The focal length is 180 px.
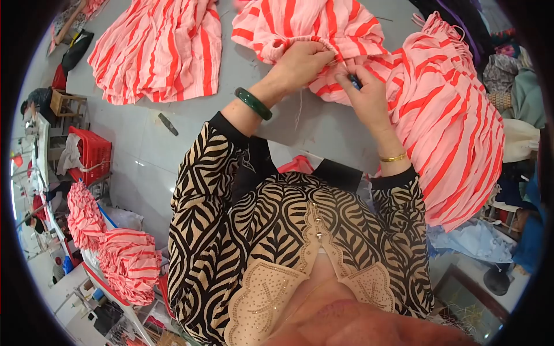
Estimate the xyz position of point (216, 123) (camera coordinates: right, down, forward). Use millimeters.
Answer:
(-92, -62, 228)

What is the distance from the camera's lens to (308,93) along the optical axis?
0.318 m

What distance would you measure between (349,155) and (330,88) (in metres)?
0.141

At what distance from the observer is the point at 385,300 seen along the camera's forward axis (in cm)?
13.5

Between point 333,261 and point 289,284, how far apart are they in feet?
0.210

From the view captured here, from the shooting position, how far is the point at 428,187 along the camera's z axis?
0.994 ft

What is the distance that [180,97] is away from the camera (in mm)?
312

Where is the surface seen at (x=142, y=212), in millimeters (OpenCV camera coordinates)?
(-1241, 396, 1169)

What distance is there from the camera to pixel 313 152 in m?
0.340

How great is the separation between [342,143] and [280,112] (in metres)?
0.138

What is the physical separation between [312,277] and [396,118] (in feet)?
1.099

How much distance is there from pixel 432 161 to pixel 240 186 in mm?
498

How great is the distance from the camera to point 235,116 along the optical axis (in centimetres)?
22.5

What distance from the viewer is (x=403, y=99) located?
0.291 metres

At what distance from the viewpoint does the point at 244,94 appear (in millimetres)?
232

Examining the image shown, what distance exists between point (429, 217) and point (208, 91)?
1.942 feet

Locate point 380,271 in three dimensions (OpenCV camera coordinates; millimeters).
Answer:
(122, 129, 168)

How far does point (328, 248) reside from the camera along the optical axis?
0.655 ft
